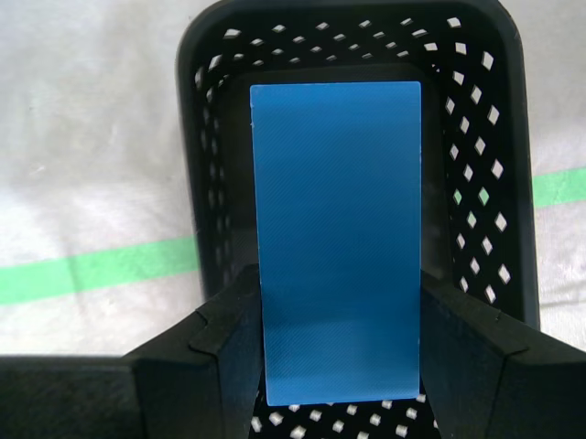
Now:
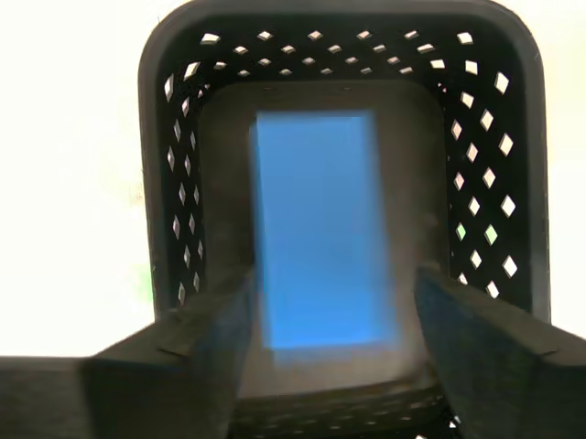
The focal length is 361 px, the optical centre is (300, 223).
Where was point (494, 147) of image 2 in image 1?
[483, 118]
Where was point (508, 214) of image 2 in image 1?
[497, 176]
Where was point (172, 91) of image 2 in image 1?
[202, 81]
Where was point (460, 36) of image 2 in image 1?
[449, 21]
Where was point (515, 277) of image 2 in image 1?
[505, 231]
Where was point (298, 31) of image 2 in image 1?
[307, 23]
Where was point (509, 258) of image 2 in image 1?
[499, 215]
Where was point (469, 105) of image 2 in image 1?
[460, 82]
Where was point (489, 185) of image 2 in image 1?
[480, 152]
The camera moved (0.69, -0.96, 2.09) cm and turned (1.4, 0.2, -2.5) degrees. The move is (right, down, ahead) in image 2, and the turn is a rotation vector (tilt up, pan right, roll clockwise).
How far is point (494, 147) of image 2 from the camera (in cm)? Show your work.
In image 1: (483, 118)
Lens distortion: small
With the camera's turn undone = (483, 118) rotated by (-1.4, -0.2, 2.5) degrees = (484, 136)
Parallax in y = 136 - 147 = -11 px
Pixels from centre = 136 - 223 = -87 px
Depth = (focal length * move down - pixels from centre * move ahead) / parallax = (361 * (-0.96) - (-87) * 2.09) / (-11) = (-346.56 - (-181.83)) / (-11) = -164.73 / (-11) = 15.0 cm
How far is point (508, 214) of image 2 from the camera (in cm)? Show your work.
In image 1: (497, 176)
Lens distortion: small
With the camera's turn undone = (497, 176) rotated by (-1.4, -0.2, 2.5) degrees = (497, 194)
Parallax in y = 194 - 214 = -20 px
Pixels from centre = 194 - 223 = -29 px
Depth = (focal length * move down - pixels from centre * move ahead) / parallax = (361 * (-0.96) - (-29) * 2.09) / (-20) = (-346.56 - (-60.61)) / (-20) = -285.95 / (-20) = 14.3 cm
